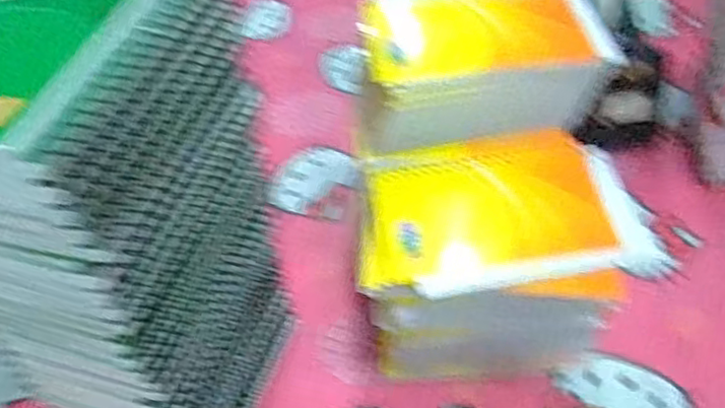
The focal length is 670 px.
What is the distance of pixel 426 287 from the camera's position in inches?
14.25

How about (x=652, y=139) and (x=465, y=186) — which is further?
(x=652, y=139)

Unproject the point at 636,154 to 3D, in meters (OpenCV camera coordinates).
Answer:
(0.230, -0.041, 0.564)

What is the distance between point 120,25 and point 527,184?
249 mm

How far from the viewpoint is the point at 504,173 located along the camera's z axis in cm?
40.6

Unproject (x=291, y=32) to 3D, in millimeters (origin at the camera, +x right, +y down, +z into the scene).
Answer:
(-77, -187, 734)

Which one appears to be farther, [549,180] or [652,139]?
[652,139]

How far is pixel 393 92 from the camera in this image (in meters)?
0.391

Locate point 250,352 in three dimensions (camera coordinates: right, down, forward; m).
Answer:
(-0.071, 0.094, 0.424)

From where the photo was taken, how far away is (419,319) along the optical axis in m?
0.392

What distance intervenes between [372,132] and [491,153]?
7.6cm

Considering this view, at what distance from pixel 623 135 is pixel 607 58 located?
7.89 inches

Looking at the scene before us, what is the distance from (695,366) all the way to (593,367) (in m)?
0.067

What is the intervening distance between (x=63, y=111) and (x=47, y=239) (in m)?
0.047

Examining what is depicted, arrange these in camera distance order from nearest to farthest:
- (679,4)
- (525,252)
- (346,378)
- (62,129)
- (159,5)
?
(62,129), (159,5), (525,252), (346,378), (679,4)

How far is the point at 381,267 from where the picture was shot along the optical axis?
380 millimetres

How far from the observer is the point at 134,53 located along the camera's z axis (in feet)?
0.803

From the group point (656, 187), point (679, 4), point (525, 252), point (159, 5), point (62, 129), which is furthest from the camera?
point (679, 4)

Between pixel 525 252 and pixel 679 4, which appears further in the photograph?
pixel 679 4

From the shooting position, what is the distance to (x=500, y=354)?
1.417ft

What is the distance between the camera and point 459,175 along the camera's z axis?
406 millimetres

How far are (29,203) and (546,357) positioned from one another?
13.22 inches

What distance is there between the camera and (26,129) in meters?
0.206
